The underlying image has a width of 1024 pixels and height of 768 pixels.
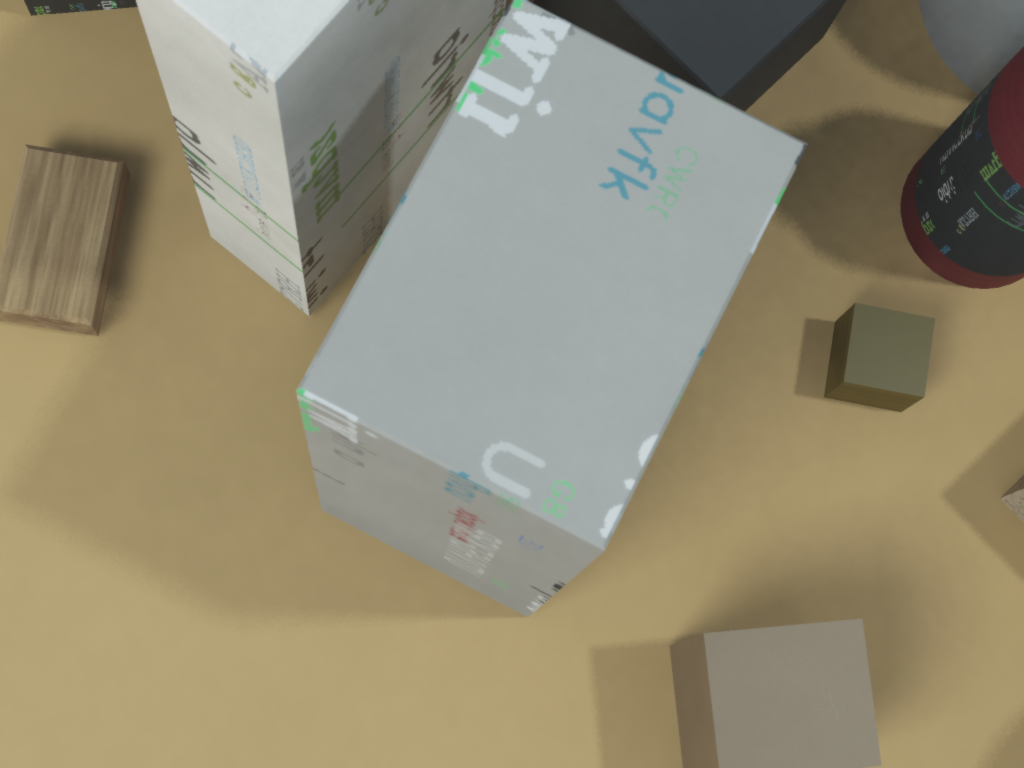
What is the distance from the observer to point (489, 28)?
1.522ft

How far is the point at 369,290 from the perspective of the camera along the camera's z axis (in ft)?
1.137

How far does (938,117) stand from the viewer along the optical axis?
1.806ft

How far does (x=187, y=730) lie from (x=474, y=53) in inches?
7.81

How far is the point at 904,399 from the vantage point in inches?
20.29

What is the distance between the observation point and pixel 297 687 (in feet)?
1.651

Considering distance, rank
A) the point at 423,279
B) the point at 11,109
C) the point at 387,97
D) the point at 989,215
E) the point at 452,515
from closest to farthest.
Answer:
the point at 423,279
the point at 452,515
the point at 387,97
the point at 989,215
the point at 11,109

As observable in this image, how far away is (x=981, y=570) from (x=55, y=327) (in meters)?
0.272

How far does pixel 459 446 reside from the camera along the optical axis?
1.122ft

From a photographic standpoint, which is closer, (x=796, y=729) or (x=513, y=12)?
(x=513, y=12)

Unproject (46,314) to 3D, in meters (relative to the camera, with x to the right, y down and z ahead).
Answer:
(-0.128, -0.019, 0.502)

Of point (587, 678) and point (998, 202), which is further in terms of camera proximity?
point (587, 678)

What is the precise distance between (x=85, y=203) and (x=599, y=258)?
8.25 inches

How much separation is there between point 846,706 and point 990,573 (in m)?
0.088

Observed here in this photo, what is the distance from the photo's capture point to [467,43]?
45.4 centimetres

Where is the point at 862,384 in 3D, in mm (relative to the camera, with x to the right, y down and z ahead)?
(98, 0, 508)

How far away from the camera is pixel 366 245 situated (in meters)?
0.523

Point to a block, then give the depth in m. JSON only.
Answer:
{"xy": [879, 357], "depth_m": 0.510}
